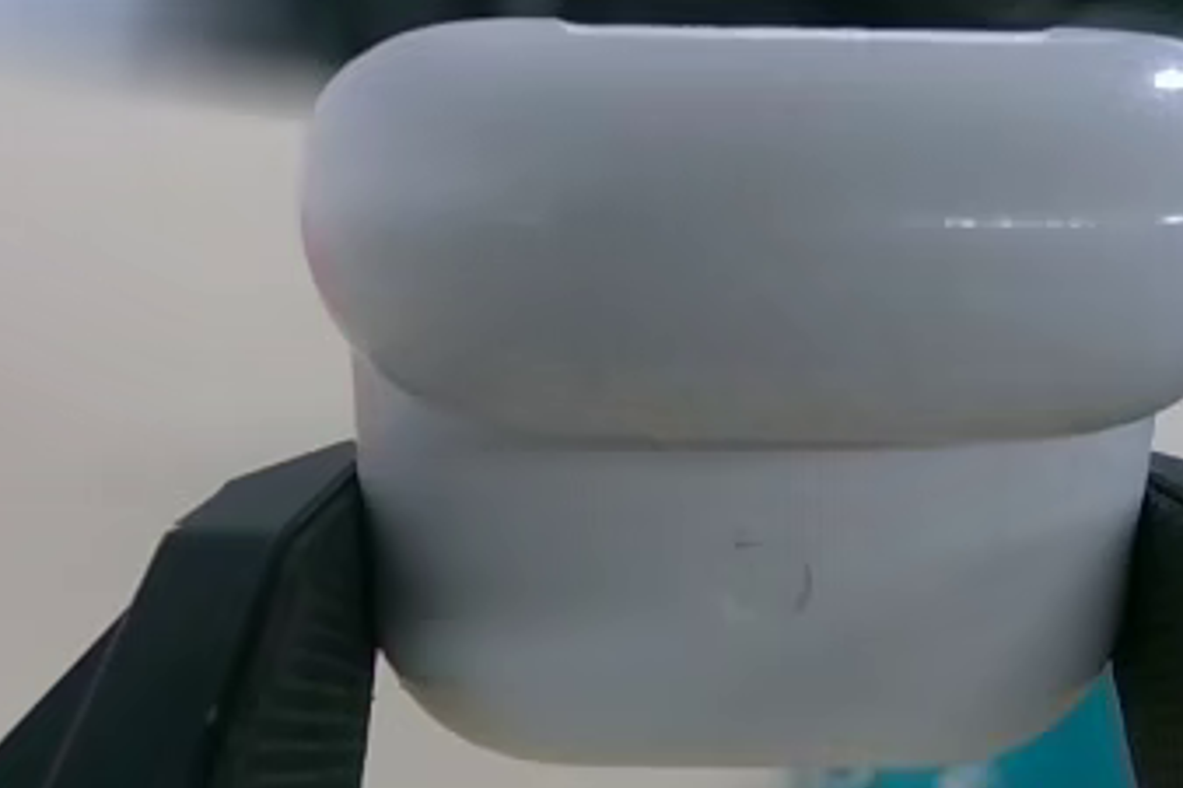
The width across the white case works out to 0.05 metres.
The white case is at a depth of 0.08 metres.
